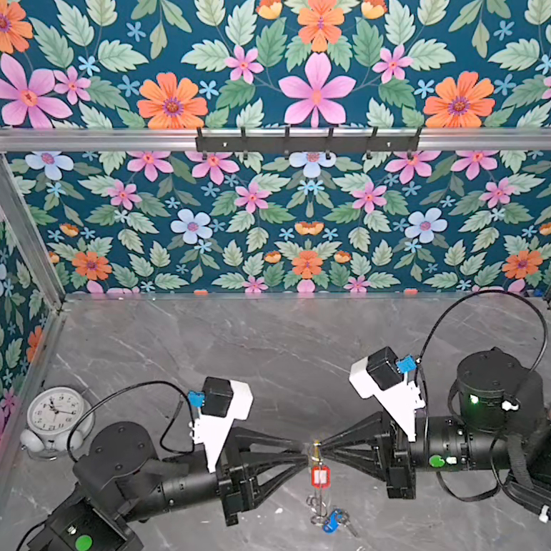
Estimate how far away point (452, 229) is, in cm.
113.0
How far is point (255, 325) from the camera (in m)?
1.182
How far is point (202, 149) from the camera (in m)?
0.938
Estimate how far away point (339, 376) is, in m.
1.091
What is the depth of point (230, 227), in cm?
112.7
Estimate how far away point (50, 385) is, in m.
1.089
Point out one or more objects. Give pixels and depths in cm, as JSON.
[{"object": "black hook rail", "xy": [285, 144], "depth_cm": 93.3}]
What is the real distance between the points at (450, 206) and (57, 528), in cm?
94.2
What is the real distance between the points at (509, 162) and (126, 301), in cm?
87.5
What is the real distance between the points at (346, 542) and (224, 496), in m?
0.430
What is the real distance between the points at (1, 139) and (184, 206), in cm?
34.7
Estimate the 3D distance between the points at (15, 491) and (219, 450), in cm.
59.6
